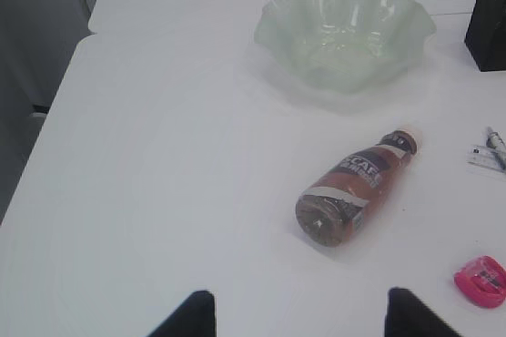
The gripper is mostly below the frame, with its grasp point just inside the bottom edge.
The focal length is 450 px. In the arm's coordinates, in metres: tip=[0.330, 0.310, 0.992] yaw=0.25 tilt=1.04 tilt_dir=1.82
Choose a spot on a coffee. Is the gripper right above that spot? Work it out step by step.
Coffee: at (355, 189)
Going straight down, the gripper lands: below the image
Error right in the image ≈ 0.050 m
Error up in the image ≈ 0.198 m
Image right, in the arm's axes = (cos(yaw), sin(yaw)) = (cos(0.25), sin(0.25)) = (0.969, 0.247)
Image up, in the arm's axes = (-sin(yaw), cos(yaw)) = (-0.247, 0.969)
Move = error right * image right + error up * image up = 0.050 * (0.969, 0.247) + 0.198 * (-0.247, 0.969) = (0.000, 0.204) m
Goal = tip + move = (0.330, 0.310) + (0.000, 0.204) = (0.330, 0.514) m
Distance to move = sqrt(0.000^2 + 0.204^2) = 0.204 m
Lined up (within 0.02 m)? 0.204 >= 0.02, so no
